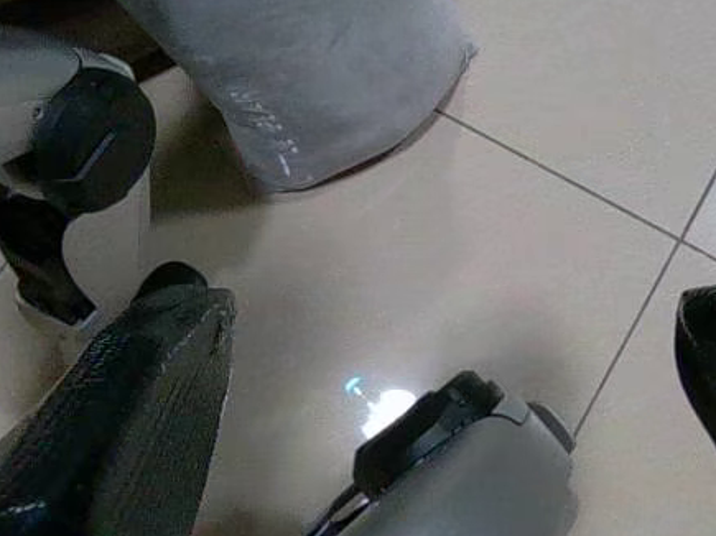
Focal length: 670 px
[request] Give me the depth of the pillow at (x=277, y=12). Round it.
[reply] Roughly 44 cm.
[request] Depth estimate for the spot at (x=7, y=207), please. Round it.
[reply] I'd estimate 45 cm.
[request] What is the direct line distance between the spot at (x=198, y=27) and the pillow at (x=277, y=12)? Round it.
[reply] Somewhere around 5 cm.
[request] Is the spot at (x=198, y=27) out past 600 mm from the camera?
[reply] No
